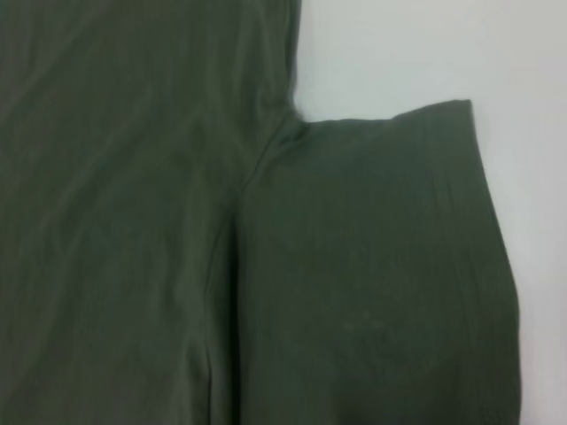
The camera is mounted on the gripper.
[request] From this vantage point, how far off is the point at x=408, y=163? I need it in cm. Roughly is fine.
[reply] 27 centimeters.
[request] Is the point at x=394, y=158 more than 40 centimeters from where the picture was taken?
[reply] No.
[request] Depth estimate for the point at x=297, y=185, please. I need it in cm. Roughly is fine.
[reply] 28 centimeters.
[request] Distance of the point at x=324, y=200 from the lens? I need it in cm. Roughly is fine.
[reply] 27 centimeters.
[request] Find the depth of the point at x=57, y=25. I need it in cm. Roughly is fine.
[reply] 40 centimeters.
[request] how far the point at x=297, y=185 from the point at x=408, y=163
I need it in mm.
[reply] 57 millimeters.
